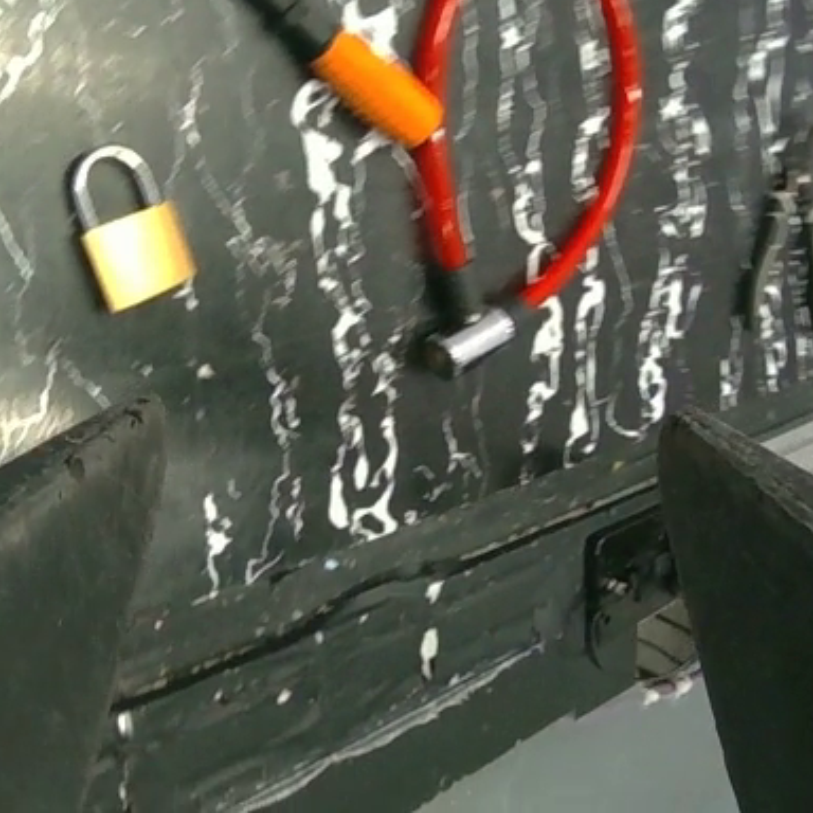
Question: What's the end-to-end length of the brass padlock at (136, 246) in inches?
Answer: 2.3 inches or so.

